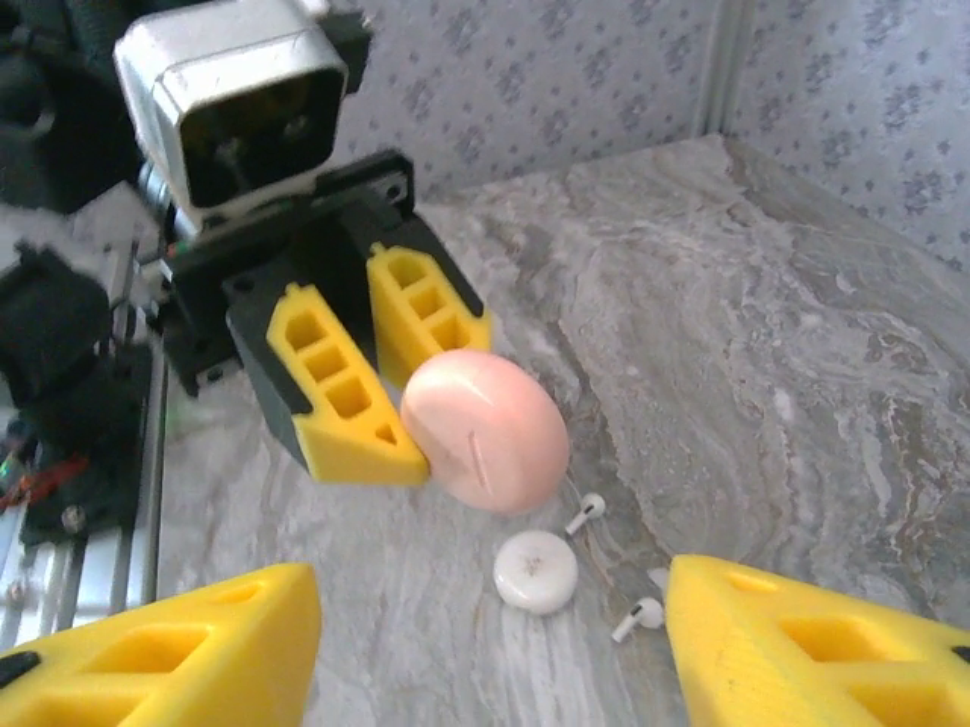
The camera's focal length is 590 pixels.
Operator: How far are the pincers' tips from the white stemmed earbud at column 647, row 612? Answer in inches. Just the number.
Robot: 11
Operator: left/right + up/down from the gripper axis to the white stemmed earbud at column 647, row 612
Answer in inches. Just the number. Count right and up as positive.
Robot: 3, -8
